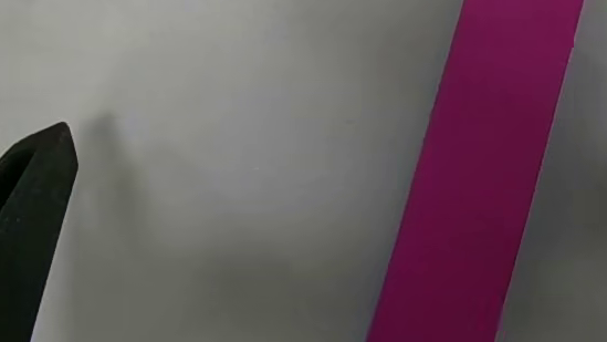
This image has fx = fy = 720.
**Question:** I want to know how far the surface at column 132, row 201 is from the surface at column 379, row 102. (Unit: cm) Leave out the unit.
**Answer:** 5.1

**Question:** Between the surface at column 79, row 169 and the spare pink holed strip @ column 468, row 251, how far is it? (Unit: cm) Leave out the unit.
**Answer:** 7.4

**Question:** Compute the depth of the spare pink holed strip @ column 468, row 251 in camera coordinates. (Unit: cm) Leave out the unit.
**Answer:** 12.0

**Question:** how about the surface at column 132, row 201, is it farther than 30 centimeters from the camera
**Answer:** No.

